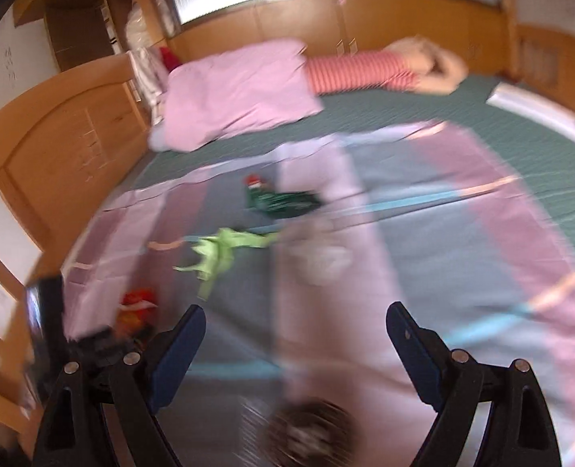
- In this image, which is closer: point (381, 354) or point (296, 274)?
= point (381, 354)
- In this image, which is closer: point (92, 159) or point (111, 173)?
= point (92, 159)
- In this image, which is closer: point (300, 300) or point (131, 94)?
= point (300, 300)
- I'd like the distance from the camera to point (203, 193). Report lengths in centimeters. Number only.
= 47.2
